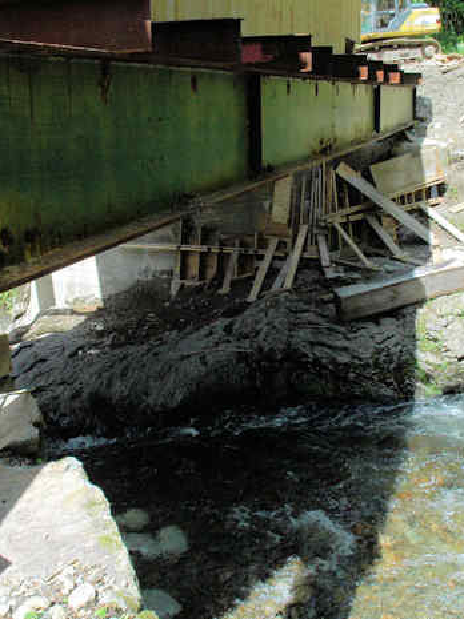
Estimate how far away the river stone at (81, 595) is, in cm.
303.5
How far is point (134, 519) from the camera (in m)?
6.47
